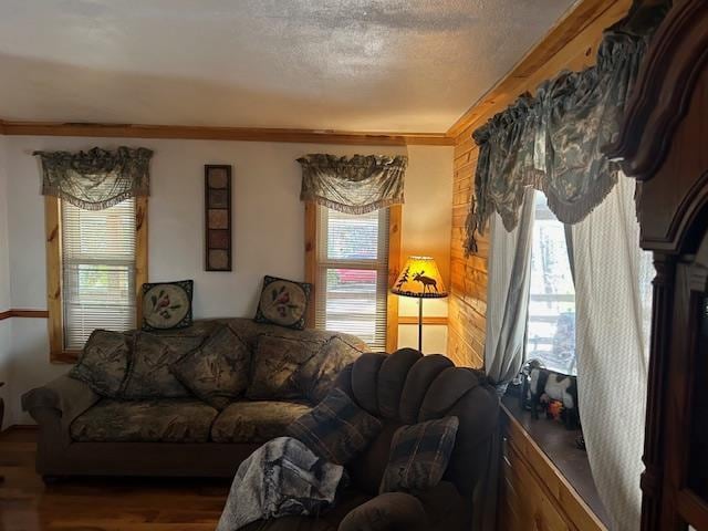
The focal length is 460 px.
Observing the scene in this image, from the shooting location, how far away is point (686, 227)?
0.73m

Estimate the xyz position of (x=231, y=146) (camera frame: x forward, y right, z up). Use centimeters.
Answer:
(380, -100, 97)

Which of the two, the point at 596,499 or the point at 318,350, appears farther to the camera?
the point at 318,350

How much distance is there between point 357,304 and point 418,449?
74.2 inches

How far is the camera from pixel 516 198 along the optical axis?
2.06m

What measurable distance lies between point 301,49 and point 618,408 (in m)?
1.84

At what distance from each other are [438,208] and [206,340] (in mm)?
2136

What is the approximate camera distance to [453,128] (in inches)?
139

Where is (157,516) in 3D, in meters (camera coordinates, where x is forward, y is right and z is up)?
(2.77, -1.17, -1.49)

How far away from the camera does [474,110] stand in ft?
9.73

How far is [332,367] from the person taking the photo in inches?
133

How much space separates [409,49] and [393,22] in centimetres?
27

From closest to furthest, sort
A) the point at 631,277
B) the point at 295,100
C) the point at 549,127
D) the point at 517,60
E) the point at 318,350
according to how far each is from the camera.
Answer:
the point at 631,277, the point at 549,127, the point at 517,60, the point at 295,100, the point at 318,350

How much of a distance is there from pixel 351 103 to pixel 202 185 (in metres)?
1.56

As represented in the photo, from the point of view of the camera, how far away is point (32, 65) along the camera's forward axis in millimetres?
2369

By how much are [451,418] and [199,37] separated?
202 cm

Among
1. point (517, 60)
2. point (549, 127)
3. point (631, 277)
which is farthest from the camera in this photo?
point (517, 60)

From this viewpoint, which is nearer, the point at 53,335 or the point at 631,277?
the point at 631,277

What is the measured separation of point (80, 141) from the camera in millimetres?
3785

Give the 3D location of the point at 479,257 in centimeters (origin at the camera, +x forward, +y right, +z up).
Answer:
(296, 80, 5)

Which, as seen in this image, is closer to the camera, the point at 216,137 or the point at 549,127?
the point at 549,127

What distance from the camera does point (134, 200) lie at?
380cm

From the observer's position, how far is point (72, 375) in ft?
10.8
